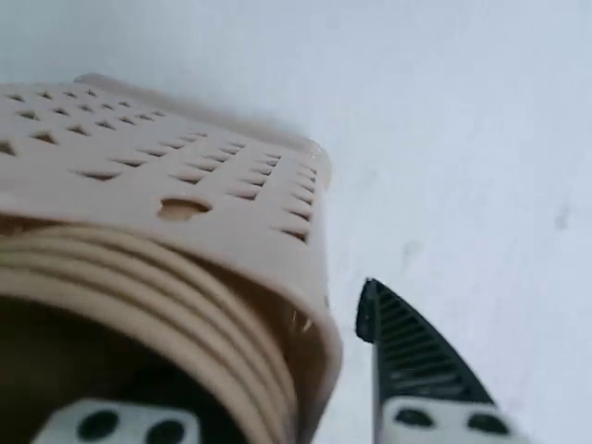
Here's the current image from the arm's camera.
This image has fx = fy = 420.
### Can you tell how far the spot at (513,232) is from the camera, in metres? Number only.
0.244

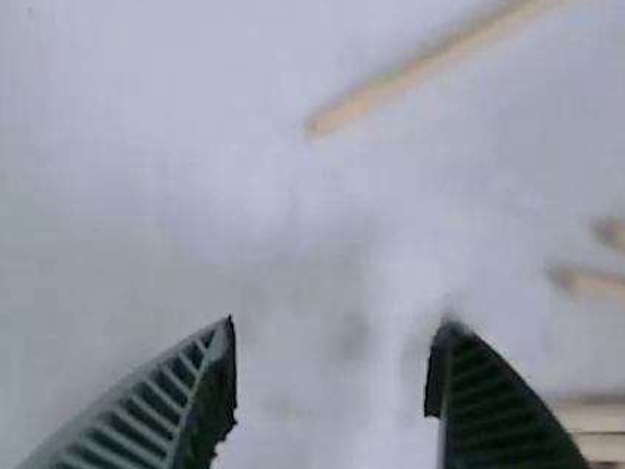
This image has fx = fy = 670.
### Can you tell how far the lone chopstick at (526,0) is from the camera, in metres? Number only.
0.153

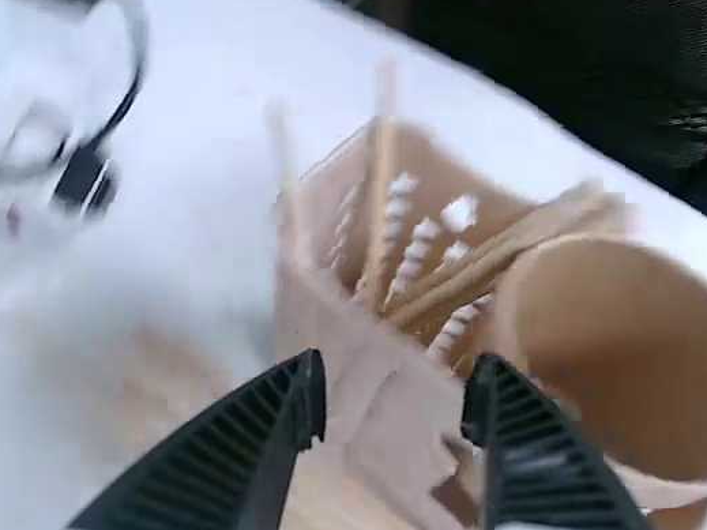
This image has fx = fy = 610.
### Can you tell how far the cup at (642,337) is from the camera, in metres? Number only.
0.199

